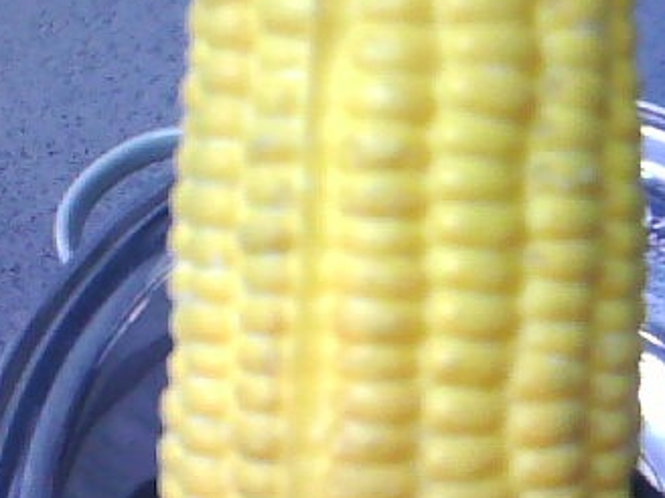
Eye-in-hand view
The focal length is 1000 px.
direct distance the surface at (367, 486)–the surface at (655, 428): 262 mm
measured depth of the surface at (493, 195): 78 mm
lens-to-surface at (367, 486) distance: 75 mm
camera-to-surface at (276, 223) distance: 79 mm
distance from camera to the surface at (615, 110): 85 mm
real distance the surface at (276, 371) to the surface at (276, 223): 12 mm
